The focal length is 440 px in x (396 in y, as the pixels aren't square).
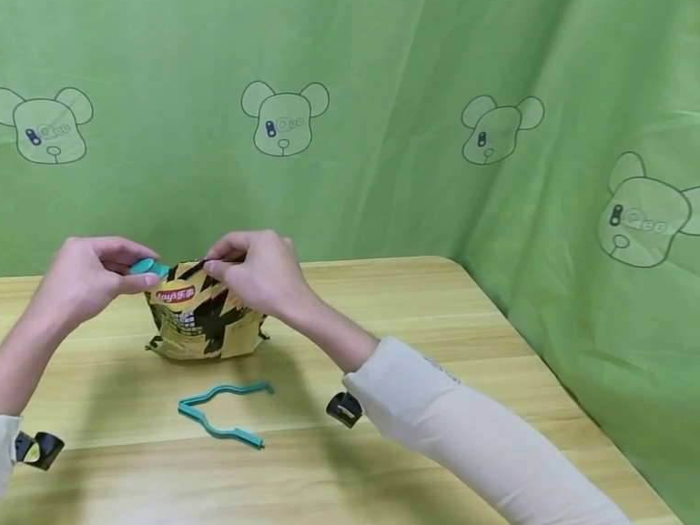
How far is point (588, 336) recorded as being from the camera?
24.14 inches

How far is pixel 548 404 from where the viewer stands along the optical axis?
65.4 cm

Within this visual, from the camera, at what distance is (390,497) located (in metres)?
0.496

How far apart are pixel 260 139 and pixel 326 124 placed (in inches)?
3.84

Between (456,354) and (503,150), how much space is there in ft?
1.151

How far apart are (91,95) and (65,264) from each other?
287 mm

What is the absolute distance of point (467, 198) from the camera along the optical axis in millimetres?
799

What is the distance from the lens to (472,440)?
339 millimetres

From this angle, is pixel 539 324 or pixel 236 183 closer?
pixel 236 183

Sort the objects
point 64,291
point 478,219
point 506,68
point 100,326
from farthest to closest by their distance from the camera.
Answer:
point 478,219, point 506,68, point 100,326, point 64,291

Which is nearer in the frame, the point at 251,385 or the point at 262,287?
the point at 262,287

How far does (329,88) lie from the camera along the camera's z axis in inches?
23.23

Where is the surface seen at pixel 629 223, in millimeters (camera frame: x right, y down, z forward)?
(282, -47, 545)

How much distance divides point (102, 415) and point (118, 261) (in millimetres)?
219

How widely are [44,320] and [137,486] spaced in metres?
0.243

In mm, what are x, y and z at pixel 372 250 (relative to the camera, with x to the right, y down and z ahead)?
(38, -25, 829)

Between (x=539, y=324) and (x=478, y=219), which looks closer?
(x=539, y=324)

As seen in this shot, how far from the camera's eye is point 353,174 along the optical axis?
2.291ft

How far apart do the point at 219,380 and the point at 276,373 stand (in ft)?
0.246

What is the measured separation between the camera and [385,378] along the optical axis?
348 mm

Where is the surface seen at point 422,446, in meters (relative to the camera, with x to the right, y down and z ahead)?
(0.051, 0.151, 0.358)

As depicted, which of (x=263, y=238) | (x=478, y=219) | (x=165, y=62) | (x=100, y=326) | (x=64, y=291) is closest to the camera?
(x=64, y=291)

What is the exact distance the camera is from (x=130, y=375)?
521 mm
